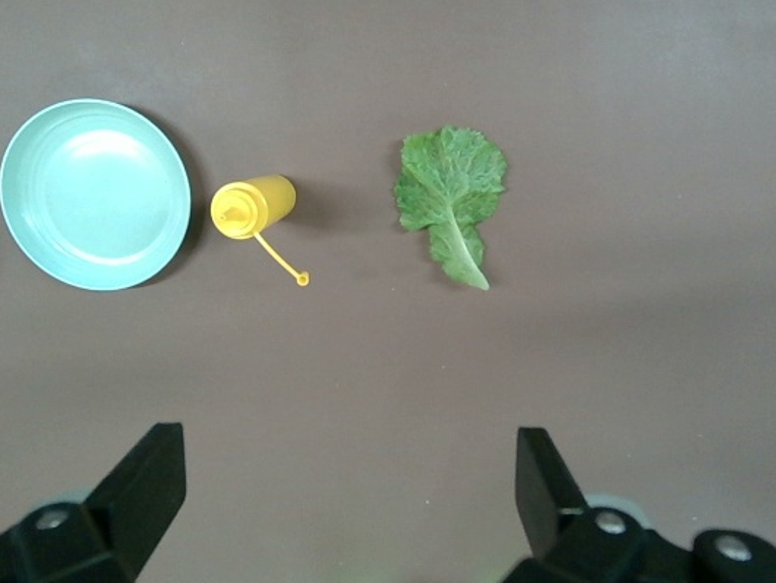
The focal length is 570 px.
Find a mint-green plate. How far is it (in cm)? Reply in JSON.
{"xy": [94, 188], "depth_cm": 60.0}
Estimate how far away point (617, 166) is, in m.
0.60
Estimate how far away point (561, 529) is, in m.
0.11
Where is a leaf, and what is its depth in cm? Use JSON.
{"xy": [450, 186], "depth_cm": 58.4}
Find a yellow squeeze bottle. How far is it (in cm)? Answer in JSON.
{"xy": [245, 208], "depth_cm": 45.7}
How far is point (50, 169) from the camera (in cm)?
59.6
